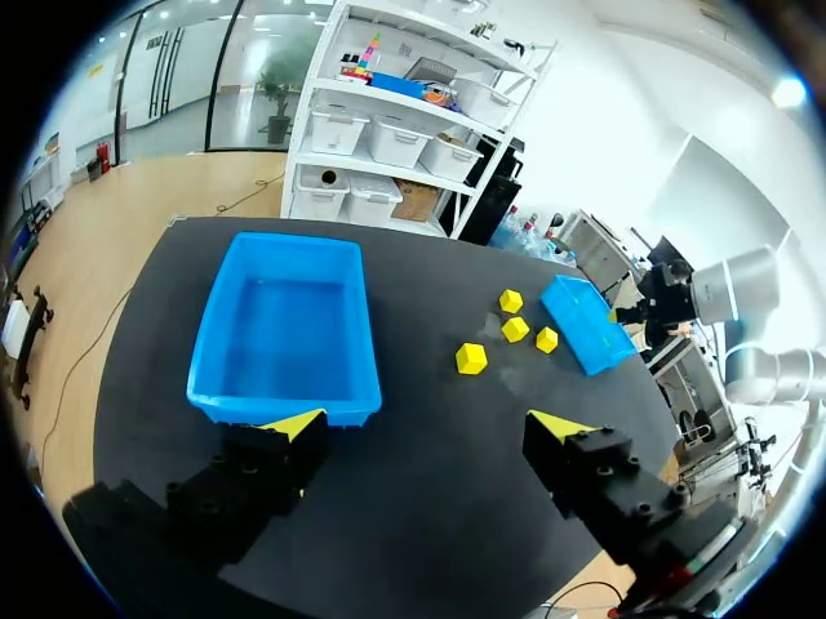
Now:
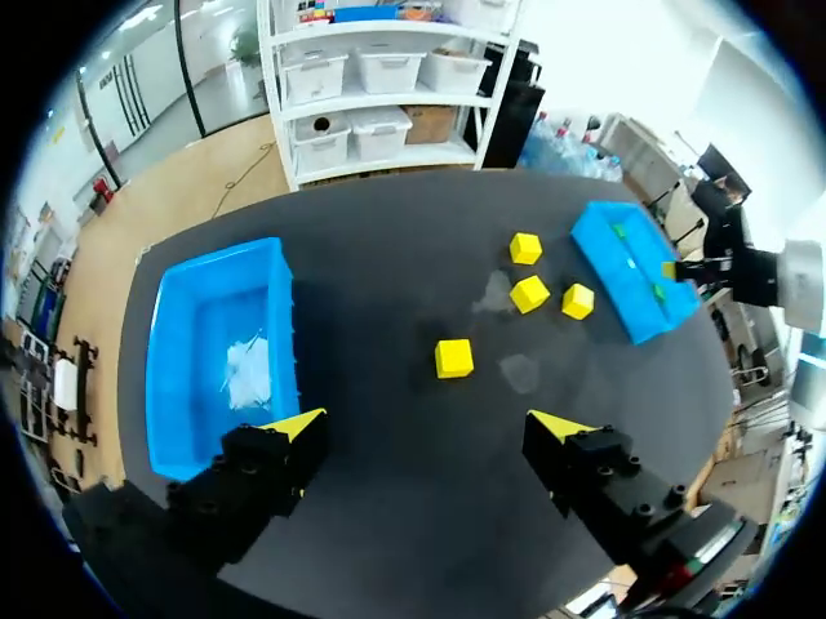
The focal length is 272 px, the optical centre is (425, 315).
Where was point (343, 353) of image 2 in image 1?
[388, 345]
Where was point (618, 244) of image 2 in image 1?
[576, 306]
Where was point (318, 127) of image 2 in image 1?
[324, 178]
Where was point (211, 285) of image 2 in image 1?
[271, 265]
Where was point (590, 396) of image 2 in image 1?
[561, 404]
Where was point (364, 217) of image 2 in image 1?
[397, 257]
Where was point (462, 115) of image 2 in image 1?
[442, 200]
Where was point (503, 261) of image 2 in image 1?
[495, 308]
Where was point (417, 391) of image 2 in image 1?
[445, 379]
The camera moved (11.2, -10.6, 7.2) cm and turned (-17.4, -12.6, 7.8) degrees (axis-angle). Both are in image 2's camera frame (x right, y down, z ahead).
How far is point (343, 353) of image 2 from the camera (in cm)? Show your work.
Match in image 1: (388, 345)
Lens distortion: small
With the camera's turn undone = (388, 345) rotated by (17.4, 12.6, -7.8) degrees = (447, 262)
Shift in x = 447 - 343 = 104 px
Pixels from centre = 447 - 425 = 22 px
Depth = (focal length * move right - pixels from centre * move ahead) / shift = (272 * 11.2 - 22 * 7.2) / 104 = (3046.4 - 158.4) / 104 = 2888 / 104 = 27.8 cm
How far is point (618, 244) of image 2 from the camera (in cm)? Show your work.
Match in image 1: (576, 306)
Lens distortion: too large to triangulate
Estimated depth: about 31.1 cm
